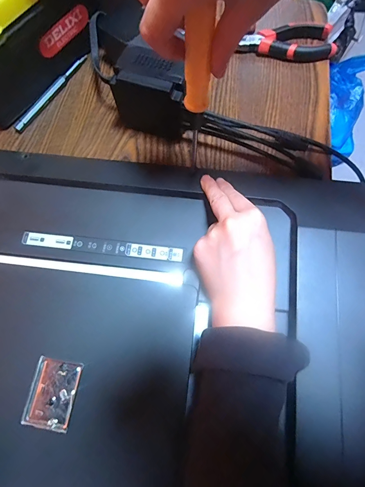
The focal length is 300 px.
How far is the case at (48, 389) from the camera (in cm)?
24.4
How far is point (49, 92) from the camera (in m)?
0.383
